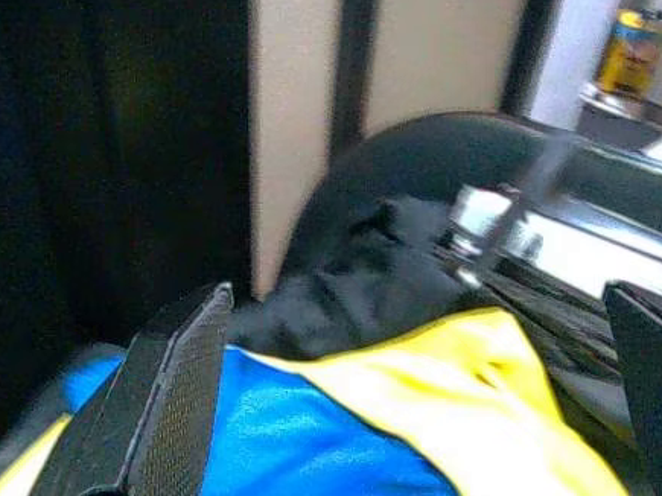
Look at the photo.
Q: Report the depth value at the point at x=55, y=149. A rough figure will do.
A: 30 centimetres.
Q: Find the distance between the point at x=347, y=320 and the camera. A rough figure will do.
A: 30 centimetres.
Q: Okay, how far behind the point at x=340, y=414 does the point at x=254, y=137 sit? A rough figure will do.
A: 10 centimetres.
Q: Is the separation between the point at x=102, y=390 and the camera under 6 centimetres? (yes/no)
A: No.
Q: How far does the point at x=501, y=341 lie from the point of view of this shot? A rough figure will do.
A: 28 centimetres.
